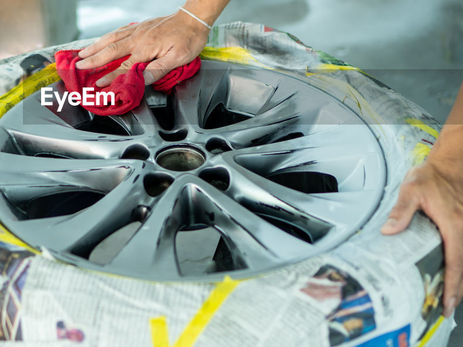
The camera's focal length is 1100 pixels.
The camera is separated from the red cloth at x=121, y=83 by 1.354 m.
